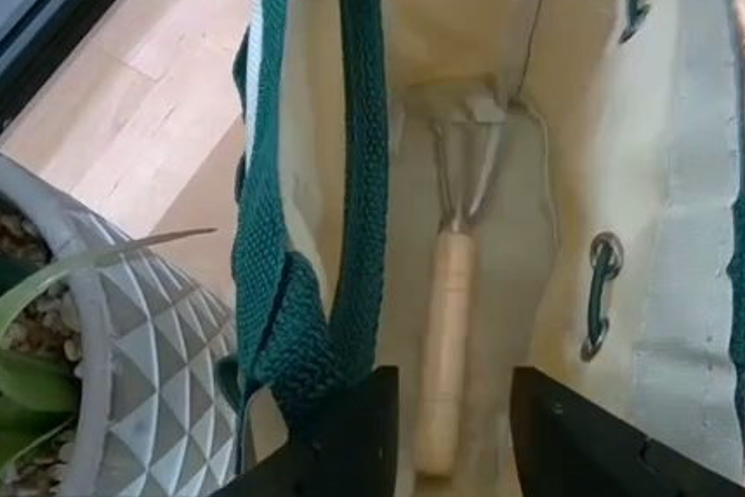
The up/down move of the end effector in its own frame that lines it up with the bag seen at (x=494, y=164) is 3 centimeters up.
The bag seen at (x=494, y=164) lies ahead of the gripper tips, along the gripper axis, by 9 centimeters.
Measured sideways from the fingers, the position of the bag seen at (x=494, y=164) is 2 centimeters to the right.
